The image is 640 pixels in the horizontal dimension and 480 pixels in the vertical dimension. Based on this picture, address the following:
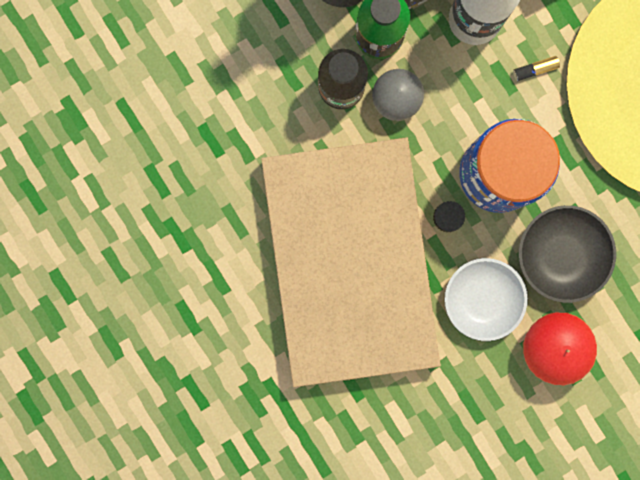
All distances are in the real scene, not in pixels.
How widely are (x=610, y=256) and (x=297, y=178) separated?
0.353m

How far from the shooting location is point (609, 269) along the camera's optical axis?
134.0cm

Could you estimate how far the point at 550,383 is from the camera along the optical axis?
132.0 centimetres

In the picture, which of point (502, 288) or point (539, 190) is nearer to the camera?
point (539, 190)

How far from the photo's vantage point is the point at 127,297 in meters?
1.365

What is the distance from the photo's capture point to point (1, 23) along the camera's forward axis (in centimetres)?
137.6

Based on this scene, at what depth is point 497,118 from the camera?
137.2cm

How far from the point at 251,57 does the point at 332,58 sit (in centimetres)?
15.3

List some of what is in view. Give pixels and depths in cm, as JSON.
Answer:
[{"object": "bottle", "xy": [342, 78], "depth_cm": 125.1}, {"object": "box", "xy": [350, 262], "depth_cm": 133.0}]

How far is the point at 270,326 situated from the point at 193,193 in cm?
17.1

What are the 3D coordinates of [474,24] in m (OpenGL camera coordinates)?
(0.161, 0.224, -1.281)

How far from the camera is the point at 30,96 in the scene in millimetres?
1373

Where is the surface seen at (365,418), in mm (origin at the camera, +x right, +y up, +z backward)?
(50, -198, -1360)

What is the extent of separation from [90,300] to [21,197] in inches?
5.45

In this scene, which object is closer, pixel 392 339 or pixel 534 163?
pixel 534 163

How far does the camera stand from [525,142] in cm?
122.6

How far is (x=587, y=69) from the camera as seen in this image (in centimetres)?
136.1
